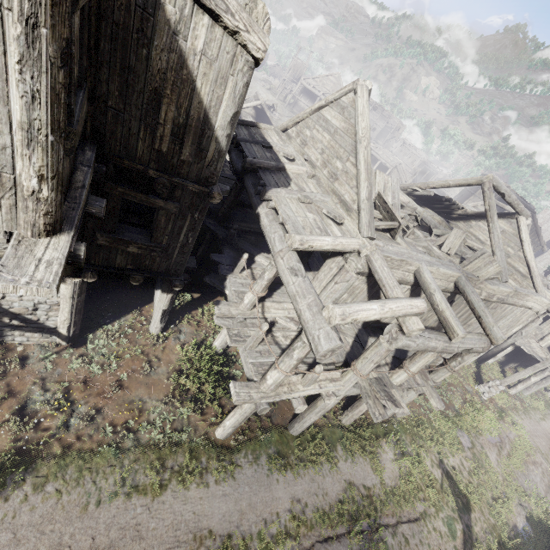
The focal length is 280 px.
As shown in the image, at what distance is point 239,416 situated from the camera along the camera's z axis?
702 cm

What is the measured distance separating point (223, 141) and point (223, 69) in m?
1.10

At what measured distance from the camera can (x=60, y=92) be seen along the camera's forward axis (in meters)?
2.31

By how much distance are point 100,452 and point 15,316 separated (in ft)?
12.1

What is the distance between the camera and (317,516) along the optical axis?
24.1 ft

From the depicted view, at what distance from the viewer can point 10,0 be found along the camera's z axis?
1854mm

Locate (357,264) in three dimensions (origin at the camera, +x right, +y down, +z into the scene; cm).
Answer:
(235, -31, 781)

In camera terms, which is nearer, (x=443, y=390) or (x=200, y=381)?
(x=200, y=381)

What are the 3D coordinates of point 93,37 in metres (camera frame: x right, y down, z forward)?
(-2.40, -3.14, 3.64)

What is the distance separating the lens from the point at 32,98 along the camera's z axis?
2.20 m

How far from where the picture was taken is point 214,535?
612 cm

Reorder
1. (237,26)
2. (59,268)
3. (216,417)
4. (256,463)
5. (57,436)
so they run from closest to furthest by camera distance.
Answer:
(59,268) < (237,26) < (57,436) < (256,463) < (216,417)

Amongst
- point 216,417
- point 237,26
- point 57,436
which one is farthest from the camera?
point 216,417

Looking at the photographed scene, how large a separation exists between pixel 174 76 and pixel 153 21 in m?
0.62

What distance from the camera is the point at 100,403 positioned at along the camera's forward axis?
23.0 ft

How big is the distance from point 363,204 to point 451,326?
4.17 m

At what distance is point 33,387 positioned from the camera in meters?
6.53

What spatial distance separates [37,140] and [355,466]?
35.6 feet

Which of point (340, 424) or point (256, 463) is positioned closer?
point (256, 463)

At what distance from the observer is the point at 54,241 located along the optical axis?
3033mm

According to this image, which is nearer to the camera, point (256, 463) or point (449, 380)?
point (256, 463)

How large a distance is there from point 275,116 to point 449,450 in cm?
3536

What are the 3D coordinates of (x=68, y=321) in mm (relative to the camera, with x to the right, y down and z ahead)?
(-5214, 1182, 6938)
